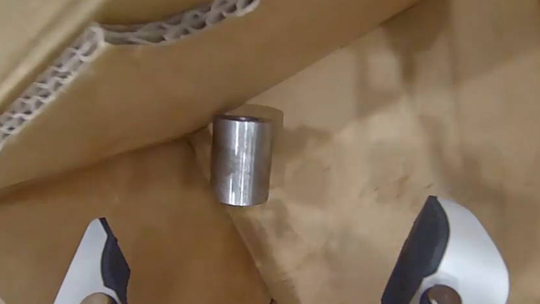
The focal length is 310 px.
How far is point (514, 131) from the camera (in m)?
0.181
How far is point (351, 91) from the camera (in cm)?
19.8
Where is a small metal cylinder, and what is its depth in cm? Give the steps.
Location: (242, 160)
Edge pixels: (238, 205), (243, 115)
Size in the image = sqrt((243 - 238)^2 + (205 - 115)^2) = 90 px
True size ≈ 5.7 cm
Depth = focal length * true size / size in the image = 310 * 5.7 / 90 = 19.6 cm
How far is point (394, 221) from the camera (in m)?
0.213
